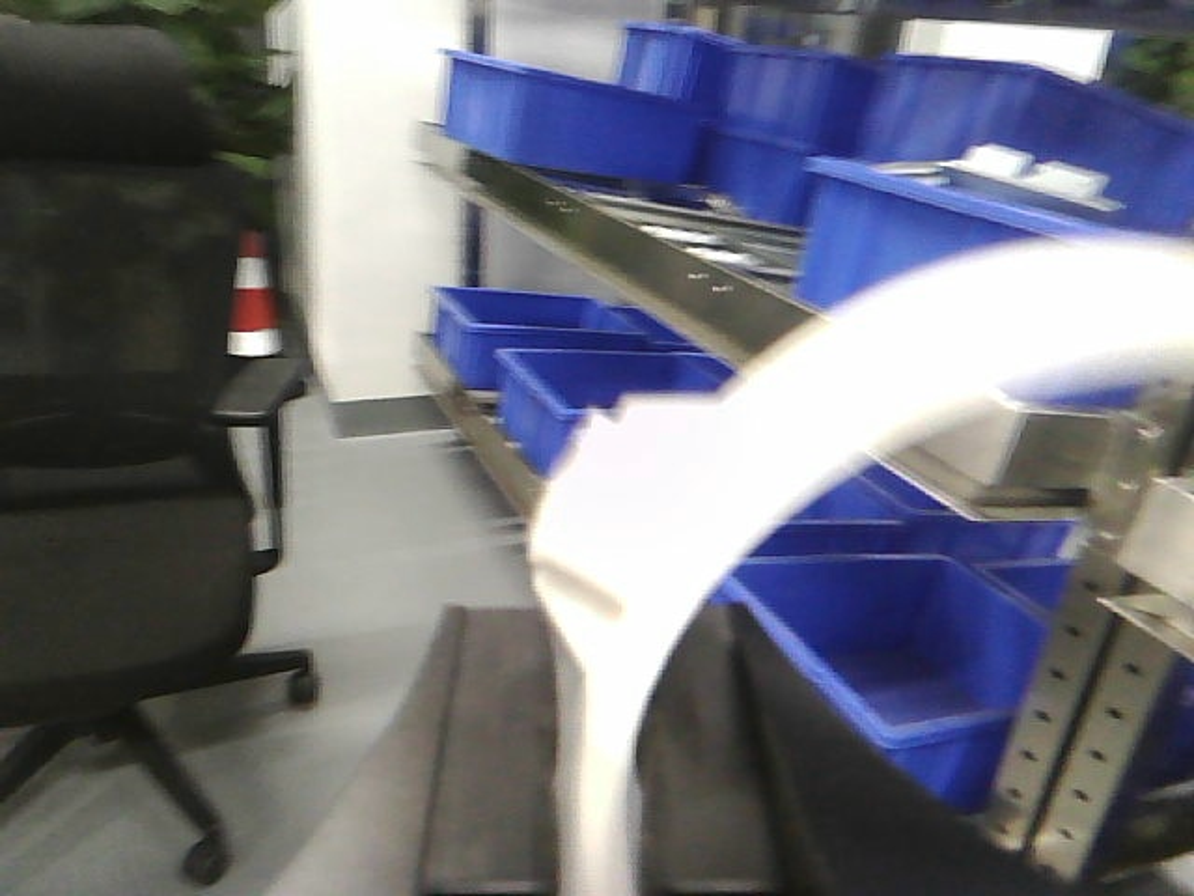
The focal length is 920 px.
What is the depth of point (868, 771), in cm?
7.7
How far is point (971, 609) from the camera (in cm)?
122.9
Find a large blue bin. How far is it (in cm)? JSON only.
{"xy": [519, 112], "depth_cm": 161.6}
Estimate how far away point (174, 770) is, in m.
1.546
